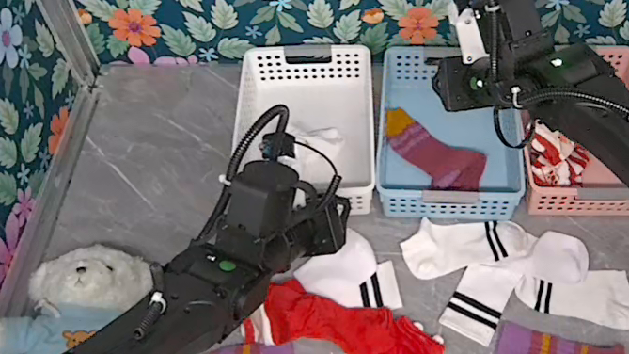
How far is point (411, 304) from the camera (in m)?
0.945
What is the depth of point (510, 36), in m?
0.712
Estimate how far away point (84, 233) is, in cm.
102.4
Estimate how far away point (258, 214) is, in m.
0.654
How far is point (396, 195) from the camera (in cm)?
97.9
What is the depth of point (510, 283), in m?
0.963
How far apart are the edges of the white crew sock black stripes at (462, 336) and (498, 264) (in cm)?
11.1
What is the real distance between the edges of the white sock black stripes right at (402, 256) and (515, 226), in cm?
16.8
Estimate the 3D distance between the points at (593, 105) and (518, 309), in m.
0.403
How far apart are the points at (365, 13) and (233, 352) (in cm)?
58.7
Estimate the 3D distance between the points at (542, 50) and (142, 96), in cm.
74.8
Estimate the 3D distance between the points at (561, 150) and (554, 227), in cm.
11.4
